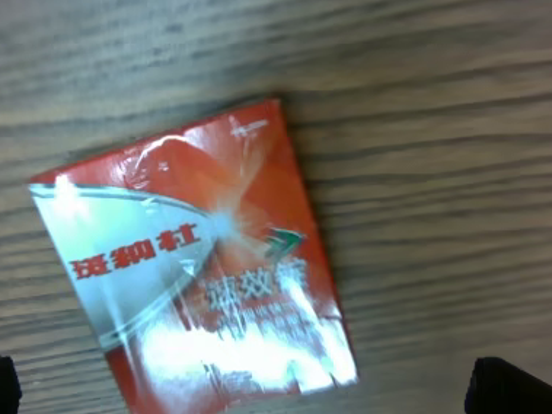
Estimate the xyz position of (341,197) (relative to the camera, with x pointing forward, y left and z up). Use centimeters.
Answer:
(15.6, -2.1, 0.3)

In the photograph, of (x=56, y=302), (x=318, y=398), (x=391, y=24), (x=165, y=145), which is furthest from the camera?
(x=318, y=398)

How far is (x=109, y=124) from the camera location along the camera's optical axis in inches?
5.65

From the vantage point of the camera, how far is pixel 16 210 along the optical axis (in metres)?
0.15

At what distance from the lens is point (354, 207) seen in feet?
0.52

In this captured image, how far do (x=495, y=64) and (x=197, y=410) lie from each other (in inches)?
5.44

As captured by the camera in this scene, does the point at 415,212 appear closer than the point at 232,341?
No

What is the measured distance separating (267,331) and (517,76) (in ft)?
0.35

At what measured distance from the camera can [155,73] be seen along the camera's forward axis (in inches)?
5.50

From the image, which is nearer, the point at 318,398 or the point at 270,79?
the point at 270,79

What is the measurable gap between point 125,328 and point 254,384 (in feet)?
0.14

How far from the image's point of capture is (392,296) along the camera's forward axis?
6.64 inches

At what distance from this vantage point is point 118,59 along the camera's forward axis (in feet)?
0.45

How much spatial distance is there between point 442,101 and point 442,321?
3.05 inches

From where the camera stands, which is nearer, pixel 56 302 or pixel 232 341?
pixel 232 341

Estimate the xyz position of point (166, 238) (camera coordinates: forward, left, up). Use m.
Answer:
(0.125, 0.029, -0.008)

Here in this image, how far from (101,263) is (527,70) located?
0.14 m

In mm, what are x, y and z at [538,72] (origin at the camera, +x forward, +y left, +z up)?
(148, -78, 40)

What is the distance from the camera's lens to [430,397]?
184 millimetres

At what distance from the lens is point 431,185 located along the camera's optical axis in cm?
15.7

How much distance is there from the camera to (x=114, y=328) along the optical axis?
0.13 metres

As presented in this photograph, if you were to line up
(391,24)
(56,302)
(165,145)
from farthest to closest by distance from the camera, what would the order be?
(56,302) > (391,24) > (165,145)
